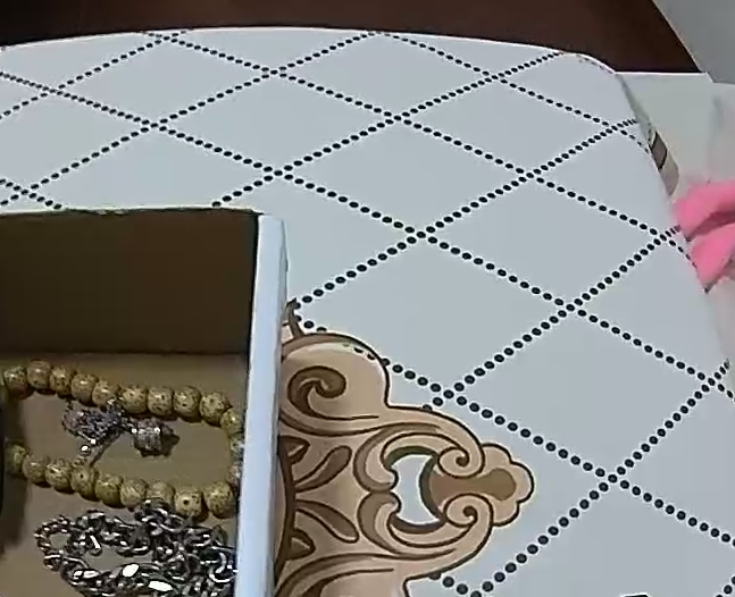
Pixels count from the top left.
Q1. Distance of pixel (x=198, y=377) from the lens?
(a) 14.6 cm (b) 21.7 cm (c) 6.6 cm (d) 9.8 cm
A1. b

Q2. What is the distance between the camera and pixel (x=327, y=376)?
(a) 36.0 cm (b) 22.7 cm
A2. b

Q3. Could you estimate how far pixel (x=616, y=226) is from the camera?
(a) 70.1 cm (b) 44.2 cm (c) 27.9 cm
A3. c

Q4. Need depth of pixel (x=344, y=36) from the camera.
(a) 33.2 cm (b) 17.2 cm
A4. a

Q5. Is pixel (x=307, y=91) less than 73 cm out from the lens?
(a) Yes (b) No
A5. a

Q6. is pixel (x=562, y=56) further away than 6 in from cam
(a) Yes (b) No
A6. a

